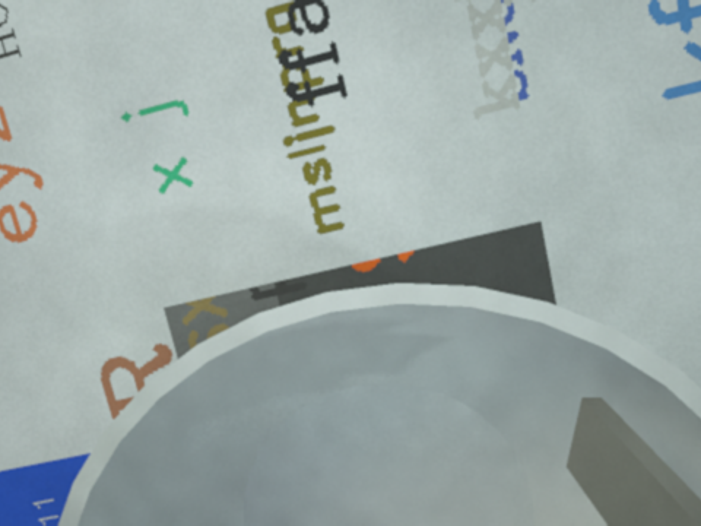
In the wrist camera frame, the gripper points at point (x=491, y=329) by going up.
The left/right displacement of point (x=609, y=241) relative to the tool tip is 76 mm to the right.
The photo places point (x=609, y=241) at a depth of 106 mm.
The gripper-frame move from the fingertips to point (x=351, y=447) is 23 mm to the right, 24 mm down and 25 mm forward.
